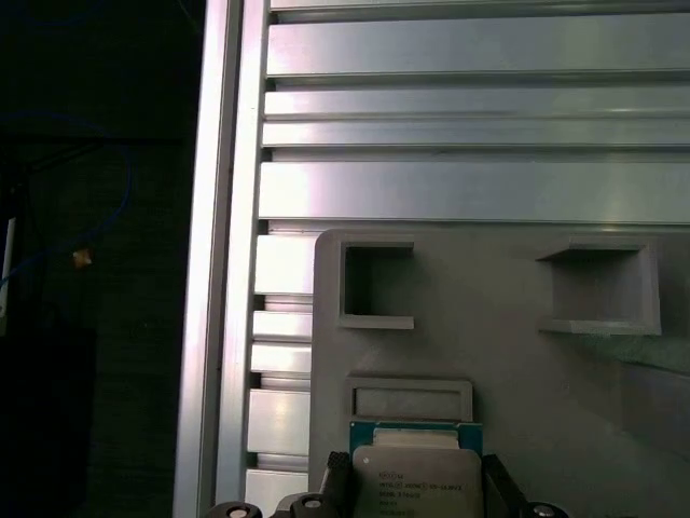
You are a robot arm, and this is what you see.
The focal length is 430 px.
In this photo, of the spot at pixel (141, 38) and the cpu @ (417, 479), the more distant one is the spot at pixel (141, 38).
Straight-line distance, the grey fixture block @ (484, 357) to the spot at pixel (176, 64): 1.149 meters.
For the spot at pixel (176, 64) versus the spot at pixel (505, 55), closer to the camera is the spot at pixel (505, 55).
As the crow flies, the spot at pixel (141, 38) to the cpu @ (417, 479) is 1.290 meters.
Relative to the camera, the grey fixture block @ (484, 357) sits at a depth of 0.201 meters.
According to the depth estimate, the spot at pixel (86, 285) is 1.034 meters from the camera.
